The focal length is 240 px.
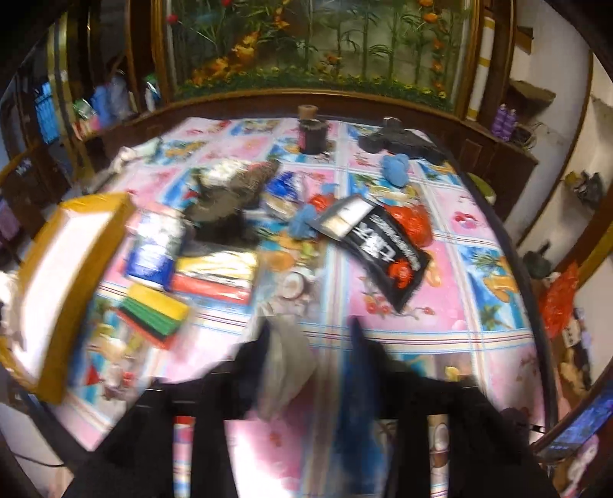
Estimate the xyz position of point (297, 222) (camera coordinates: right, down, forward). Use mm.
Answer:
(-14, -45, 262)

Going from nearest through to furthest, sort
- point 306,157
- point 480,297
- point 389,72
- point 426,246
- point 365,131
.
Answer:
point 480,297
point 426,246
point 306,157
point 365,131
point 389,72

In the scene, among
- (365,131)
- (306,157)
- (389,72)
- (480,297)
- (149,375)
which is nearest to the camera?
(149,375)

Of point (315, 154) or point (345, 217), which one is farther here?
point (315, 154)

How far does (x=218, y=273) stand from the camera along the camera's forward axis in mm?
219

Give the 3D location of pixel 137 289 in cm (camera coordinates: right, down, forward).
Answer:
(-18.5, 2.9, 20.1)

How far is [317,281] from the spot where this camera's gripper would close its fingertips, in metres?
0.11

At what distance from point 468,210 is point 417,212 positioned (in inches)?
5.29

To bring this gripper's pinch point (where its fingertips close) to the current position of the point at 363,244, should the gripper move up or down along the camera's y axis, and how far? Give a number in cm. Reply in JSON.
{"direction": "up", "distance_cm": 5.4}

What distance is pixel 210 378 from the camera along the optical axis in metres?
0.07

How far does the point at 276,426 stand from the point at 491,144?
1.50 metres

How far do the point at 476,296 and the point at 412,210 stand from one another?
131 millimetres

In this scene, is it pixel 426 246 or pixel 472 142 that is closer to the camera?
pixel 426 246

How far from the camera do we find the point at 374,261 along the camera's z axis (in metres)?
0.22

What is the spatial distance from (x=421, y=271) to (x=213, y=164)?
0.40 m

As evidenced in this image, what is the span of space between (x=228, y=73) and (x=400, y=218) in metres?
1.39

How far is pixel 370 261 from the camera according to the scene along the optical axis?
0.732 ft

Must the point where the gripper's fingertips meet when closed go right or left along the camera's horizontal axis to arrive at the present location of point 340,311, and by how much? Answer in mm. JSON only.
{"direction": "right", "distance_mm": 27}

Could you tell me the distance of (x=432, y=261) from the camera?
25.4 centimetres

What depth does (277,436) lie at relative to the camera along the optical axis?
5.52 inches

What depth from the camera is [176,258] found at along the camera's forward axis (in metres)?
0.22

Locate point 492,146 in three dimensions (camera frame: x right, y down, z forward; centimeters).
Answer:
(101.7, -65.3, 90.6)

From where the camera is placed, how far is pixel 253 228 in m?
0.28

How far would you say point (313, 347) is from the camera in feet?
0.62

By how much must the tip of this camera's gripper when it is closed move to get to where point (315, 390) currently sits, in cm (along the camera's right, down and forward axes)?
(0.2, 6.4, 3.7)

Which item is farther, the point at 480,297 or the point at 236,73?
the point at 236,73

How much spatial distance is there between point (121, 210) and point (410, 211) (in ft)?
1.31
